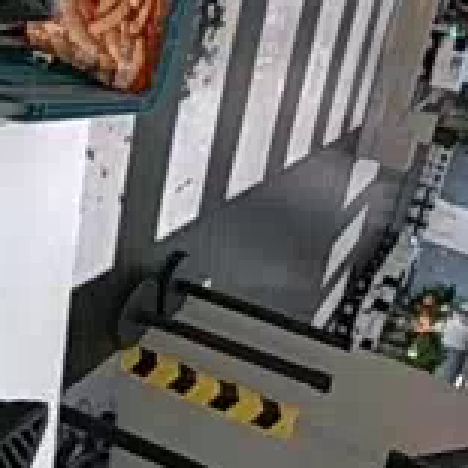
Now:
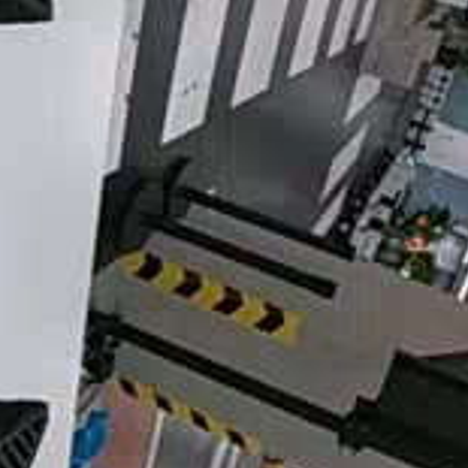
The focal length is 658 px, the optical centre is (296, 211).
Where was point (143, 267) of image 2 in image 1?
[138, 363]
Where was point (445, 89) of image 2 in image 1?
[444, 167]
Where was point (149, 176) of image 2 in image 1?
[144, 271]
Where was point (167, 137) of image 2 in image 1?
[162, 232]
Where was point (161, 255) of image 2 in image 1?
[156, 350]
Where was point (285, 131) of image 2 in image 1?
[283, 218]
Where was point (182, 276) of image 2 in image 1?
[177, 371]
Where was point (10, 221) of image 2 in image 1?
out of view
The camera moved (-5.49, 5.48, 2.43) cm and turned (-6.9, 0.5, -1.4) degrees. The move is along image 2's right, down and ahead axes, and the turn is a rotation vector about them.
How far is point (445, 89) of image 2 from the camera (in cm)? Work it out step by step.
Same point in image 1: (444, 167)
Lens distortion: small
With the camera's turn undone = (444, 167) rotated by (6.9, -0.5, 1.4) degrees = (442, 90)
Parallax in x = 442 − 445 = -3 px, too small to triangulate
Estimated depth ≈ 1505.1 cm
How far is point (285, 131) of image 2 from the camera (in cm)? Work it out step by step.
Same point in image 1: (283, 218)
Lens distortion: small
With the camera's turn undone = (283, 218) rotated by (6.9, -0.5, 1.4) degrees = (278, 138)
Parallax in x = 278 − 285 = -7 px, too small to triangulate
Estimated depth ≈ 472.2 cm
